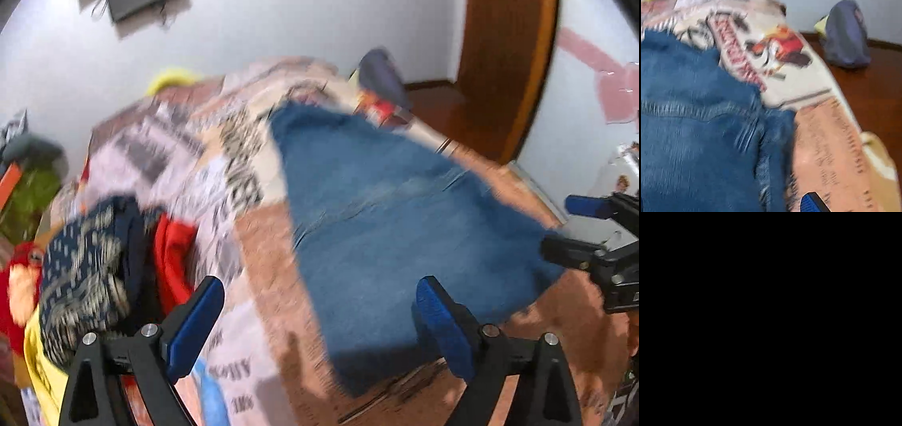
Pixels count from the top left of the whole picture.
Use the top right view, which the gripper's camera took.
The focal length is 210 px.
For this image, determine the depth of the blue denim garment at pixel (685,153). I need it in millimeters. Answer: I'd estimate 165 millimeters.
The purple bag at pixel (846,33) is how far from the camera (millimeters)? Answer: That's 1234 millimeters.
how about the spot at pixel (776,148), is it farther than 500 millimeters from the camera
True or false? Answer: False.
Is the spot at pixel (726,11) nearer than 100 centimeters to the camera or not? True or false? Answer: True.
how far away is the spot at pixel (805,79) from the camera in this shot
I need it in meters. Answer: I'd estimate 0.416 meters.
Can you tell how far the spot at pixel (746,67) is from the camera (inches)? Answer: Its depth is about 16.9 inches.
